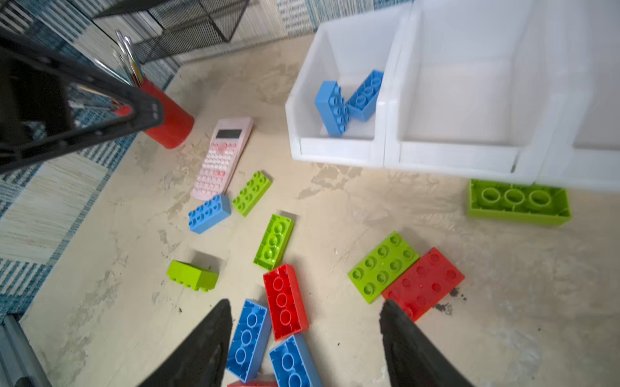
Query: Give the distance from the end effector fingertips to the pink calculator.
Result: roughly 36.4cm
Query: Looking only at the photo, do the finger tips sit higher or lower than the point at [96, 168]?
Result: The finger tips are lower in the photo.
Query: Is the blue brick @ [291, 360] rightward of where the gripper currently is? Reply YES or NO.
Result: NO.
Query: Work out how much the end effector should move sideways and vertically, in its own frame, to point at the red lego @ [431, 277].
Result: To center the red lego @ [431, 277] on the tool axis, the gripper moves 11.0cm to the right and 6.1cm down.
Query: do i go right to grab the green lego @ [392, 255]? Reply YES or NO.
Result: YES.
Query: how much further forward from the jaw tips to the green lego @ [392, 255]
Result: 9.7cm in the pointing direction.
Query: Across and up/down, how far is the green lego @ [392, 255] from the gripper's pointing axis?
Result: The gripper should go 8.4cm to the right and 5.8cm down.
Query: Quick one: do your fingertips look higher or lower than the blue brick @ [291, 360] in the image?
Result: The fingertips are higher in the image.
